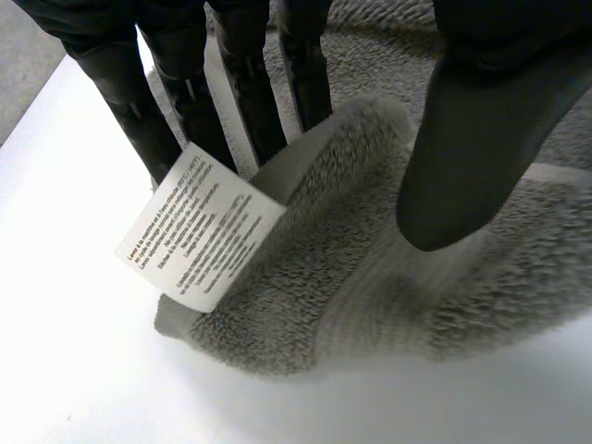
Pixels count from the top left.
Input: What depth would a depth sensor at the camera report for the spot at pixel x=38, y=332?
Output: 303 millimetres.
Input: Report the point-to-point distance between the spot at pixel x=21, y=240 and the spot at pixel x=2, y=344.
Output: 108 millimetres.
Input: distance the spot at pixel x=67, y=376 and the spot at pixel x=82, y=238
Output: 120 millimetres.
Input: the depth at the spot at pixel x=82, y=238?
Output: 332 millimetres.
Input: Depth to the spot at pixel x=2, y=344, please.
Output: 310 millimetres.
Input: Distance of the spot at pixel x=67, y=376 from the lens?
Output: 277 millimetres.
